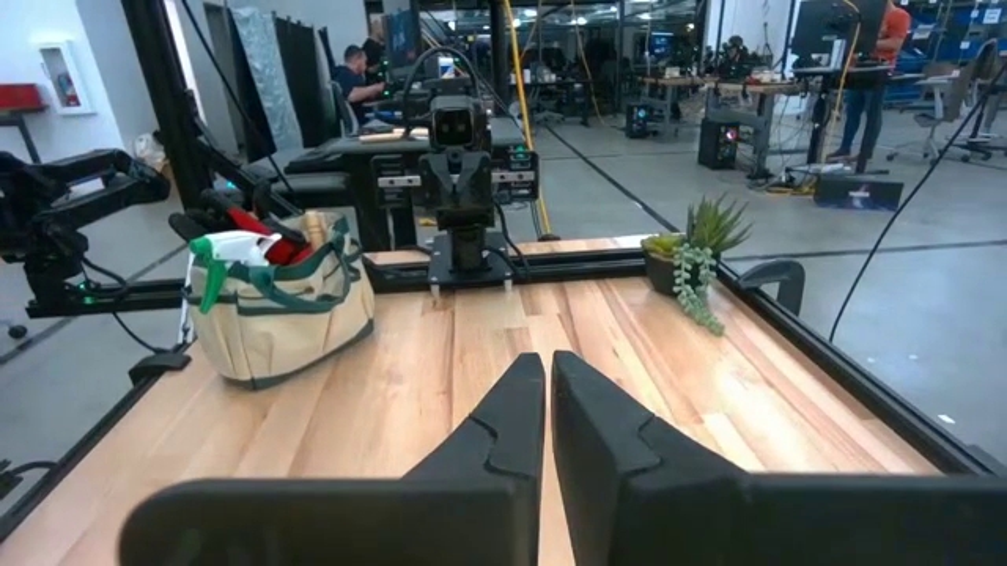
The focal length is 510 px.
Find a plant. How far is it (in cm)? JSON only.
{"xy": [715, 233], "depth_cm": 66.7}
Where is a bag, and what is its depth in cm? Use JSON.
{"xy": [291, 313], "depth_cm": 51.1}
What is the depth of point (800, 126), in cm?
498.5
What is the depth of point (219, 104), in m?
5.574
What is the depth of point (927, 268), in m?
2.805
